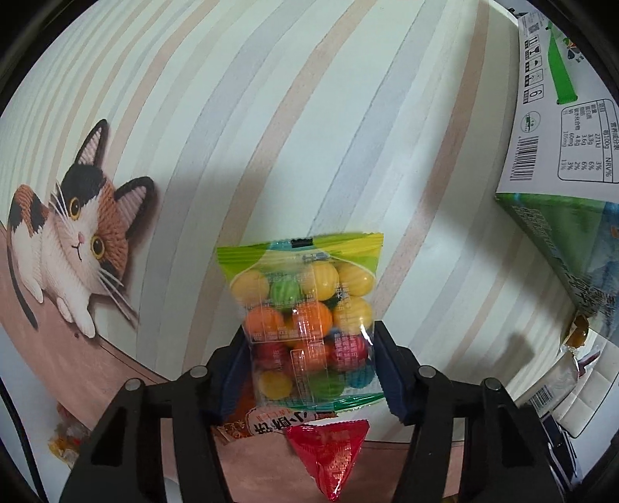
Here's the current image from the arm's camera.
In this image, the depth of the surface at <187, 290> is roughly 13 centimetres.
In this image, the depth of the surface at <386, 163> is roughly 11 centimetres.
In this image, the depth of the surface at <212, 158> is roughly 11 centimetres.
